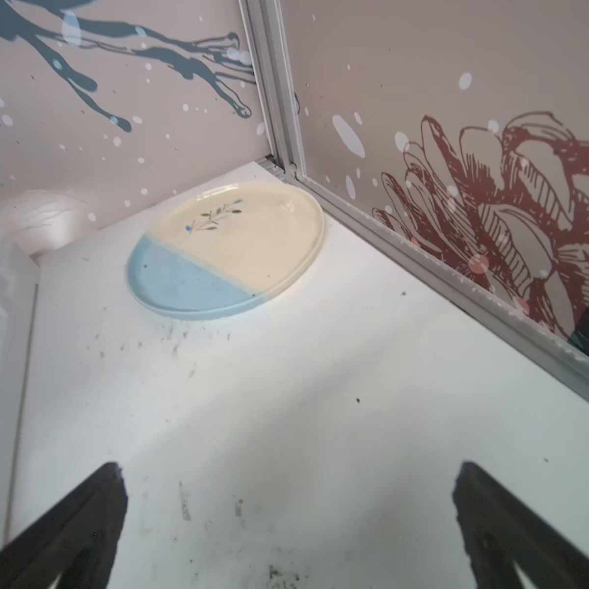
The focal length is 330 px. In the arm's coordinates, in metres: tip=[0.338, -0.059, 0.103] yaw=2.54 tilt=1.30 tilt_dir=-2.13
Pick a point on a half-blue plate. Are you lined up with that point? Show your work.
Half-blue plate: pixel (224, 249)
Where the gripper would land, going straight down: (321, 560)
Gap right in the image ≈ -0.083 m
Gap up in the image ≈ 0.241 m
Image right, in the arm's axes = (cos(yaw), sin(yaw)) = (cos(2.54), sin(2.54)) = (-0.824, 0.566)
Image up, in the arm's axes = (-sin(yaw), cos(yaw)) = (-0.566, -0.824)
Move = gap right × image right + gap up × image up = -0.083 × (-0.824, 0.566) + 0.241 × (-0.566, -0.824) = (-0.068, -0.246) m
Target = tip + move = (0.338, -0.059) + (-0.068, -0.246) = (0.270, -0.305) m
Distance to move = √((-0.068)² + (-0.246)²) = 0.255 m
Lined up (within 0.02 m)? 0.255 ≥ 0.02, so no
